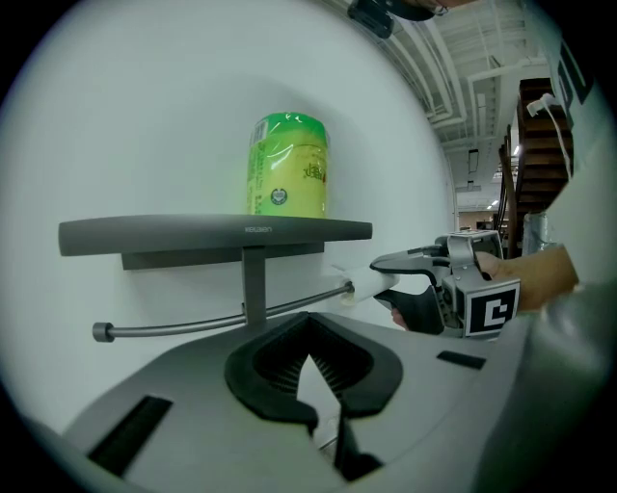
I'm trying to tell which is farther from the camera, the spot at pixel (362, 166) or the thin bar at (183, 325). The spot at pixel (362, 166)
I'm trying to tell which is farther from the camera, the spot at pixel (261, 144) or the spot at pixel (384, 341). The spot at pixel (261, 144)
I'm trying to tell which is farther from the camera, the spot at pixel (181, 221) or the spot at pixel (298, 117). The spot at pixel (298, 117)
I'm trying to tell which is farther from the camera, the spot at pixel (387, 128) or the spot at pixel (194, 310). The spot at pixel (387, 128)
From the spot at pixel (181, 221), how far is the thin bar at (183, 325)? About 8.2 cm
